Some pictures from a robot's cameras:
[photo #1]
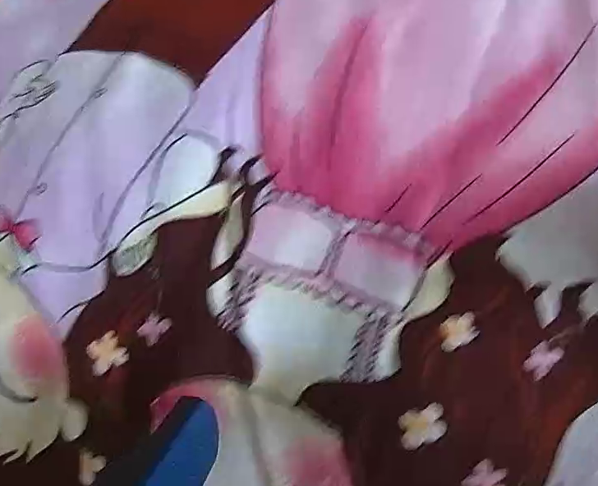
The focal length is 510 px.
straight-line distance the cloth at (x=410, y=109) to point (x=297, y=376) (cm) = 10.1
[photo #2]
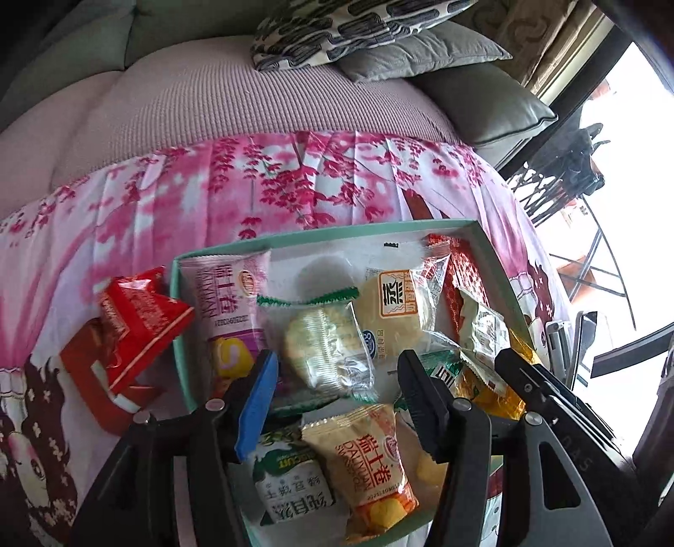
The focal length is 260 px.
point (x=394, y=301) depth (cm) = 15.8
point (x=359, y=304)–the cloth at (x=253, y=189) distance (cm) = 14.4
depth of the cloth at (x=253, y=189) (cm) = 21.7
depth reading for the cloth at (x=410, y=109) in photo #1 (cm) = 17.5
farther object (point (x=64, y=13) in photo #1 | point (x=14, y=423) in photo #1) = point (x=64, y=13) in photo #1
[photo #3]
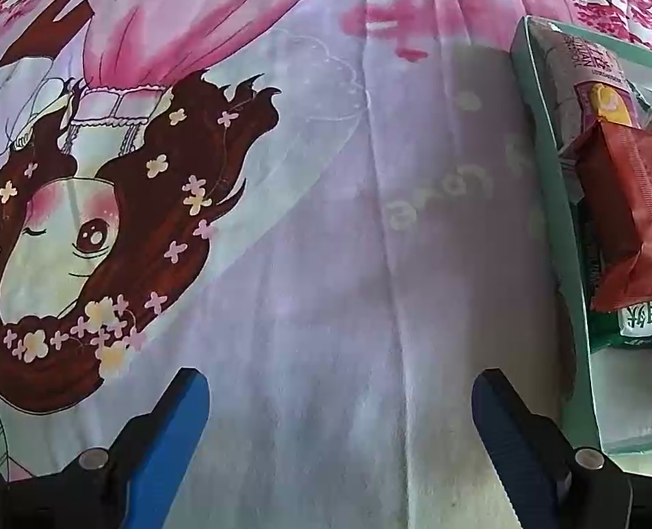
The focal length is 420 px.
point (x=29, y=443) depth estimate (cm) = 14.8
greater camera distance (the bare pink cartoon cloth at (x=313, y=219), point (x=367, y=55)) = point (x=367, y=55)
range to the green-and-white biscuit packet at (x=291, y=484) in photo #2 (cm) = 11.6
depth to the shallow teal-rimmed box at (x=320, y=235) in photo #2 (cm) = 19.1
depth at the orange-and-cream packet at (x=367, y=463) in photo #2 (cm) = 11.9
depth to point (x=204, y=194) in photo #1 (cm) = 17.3
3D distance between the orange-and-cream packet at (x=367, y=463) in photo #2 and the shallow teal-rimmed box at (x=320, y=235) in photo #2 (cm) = 15.7
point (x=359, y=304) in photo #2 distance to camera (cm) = 17.1
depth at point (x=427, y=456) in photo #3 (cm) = 14.6
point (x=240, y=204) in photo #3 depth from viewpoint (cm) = 18.7
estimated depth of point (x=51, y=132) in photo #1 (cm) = 18.5
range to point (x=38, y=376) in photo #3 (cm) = 16.0
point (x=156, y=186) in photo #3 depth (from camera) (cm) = 19.2
